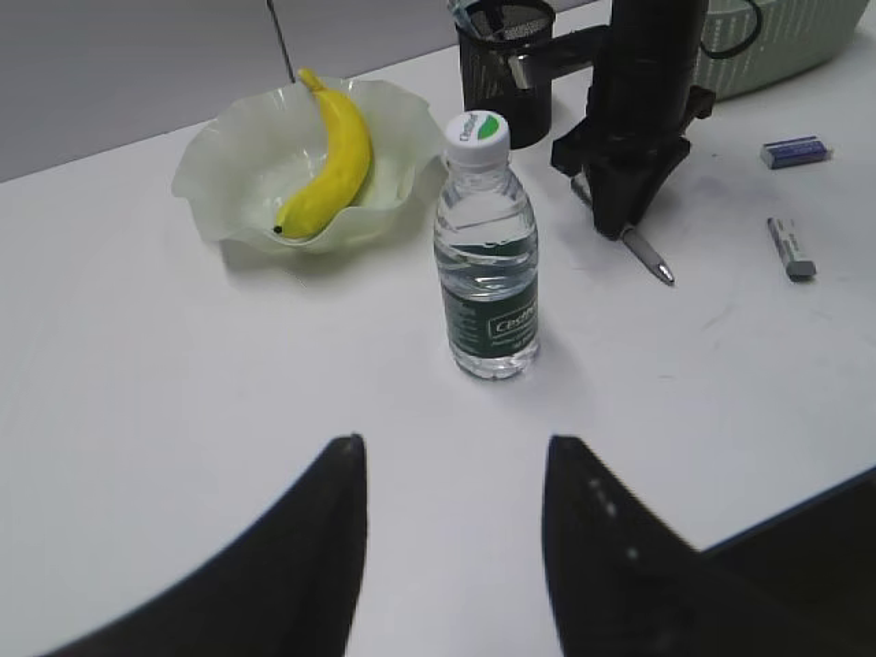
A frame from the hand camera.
Is the bottle more than 5 inches wide? Format: JSON
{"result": false}
If the bottle were slid to the pen holder at [515, 26], which way would it move in the image, down or up? Format: JSON
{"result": "up"}
To end up at the bottle, does the pen holder at [515, 26] have to move farther from the camera or closer to it? Format: JSON
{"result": "closer"}
